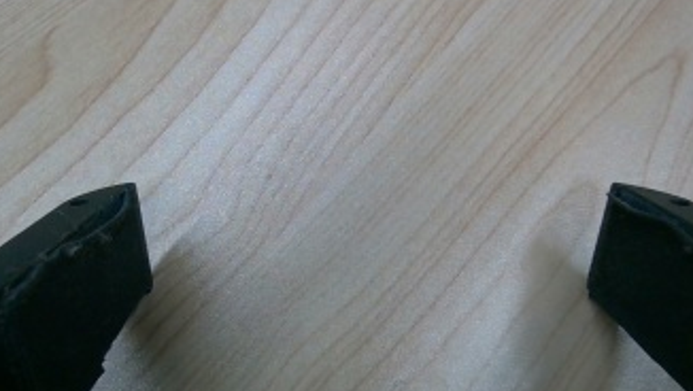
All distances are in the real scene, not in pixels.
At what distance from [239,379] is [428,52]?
9.0 cm

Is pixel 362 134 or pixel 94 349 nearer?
pixel 94 349

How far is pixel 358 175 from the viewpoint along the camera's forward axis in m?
0.105

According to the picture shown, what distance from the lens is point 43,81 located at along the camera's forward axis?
0.115 meters

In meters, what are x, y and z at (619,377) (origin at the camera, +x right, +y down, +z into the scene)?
(0.053, 0.035, 0.088)

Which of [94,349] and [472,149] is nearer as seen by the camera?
[94,349]

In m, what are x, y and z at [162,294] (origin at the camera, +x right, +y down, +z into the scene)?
(-0.038, 0.020, 0.093)

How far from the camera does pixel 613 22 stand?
0.416 ft

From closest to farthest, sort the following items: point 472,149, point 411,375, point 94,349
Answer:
point 94,349, point 411,375, point 472,149

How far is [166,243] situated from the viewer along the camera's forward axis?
3.84 inches

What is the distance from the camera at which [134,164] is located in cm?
10.5

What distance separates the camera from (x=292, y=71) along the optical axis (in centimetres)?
11.8

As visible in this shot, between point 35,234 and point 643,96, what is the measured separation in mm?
133

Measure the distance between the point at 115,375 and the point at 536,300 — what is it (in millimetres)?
85

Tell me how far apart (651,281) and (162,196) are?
0.095 m

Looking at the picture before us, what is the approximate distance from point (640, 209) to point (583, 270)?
25 mm

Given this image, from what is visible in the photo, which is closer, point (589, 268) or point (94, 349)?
point (94, 349)

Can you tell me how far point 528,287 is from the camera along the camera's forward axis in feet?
0.313

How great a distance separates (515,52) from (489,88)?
0.014 metres

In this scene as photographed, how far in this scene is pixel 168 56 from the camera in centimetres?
11.9

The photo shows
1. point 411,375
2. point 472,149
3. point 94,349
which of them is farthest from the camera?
point 472,149

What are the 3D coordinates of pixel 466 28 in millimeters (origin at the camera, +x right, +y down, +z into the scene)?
(32, -44, 125)

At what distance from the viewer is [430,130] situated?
11.1 cm
